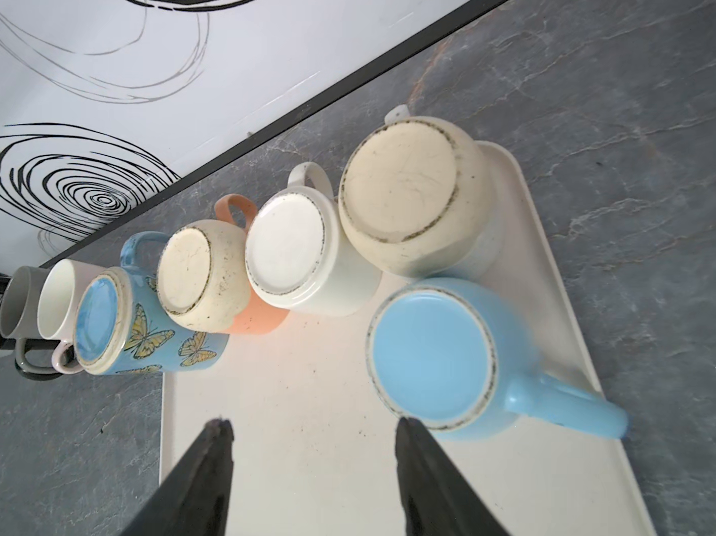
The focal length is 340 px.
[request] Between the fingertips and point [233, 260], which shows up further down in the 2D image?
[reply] The fingertips
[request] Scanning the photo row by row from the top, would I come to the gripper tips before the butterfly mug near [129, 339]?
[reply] No
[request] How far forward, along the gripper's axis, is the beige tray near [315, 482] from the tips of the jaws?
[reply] Approximately 3.8 inches
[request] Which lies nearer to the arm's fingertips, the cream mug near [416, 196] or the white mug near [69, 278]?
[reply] The cream mug
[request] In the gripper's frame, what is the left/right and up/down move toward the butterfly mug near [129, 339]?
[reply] Left: 5.6 inches and down: 3.8 inches
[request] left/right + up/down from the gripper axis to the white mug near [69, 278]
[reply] Left: 10.6 inches and down: 4.6 inches
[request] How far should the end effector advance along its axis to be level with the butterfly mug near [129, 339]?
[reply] Approximately 5.7 inches
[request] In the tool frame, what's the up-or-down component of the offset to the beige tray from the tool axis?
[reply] Down: 7.5 inches
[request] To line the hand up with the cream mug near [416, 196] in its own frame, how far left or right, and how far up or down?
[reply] Right: 2.2 inches and up: 1.1 inches
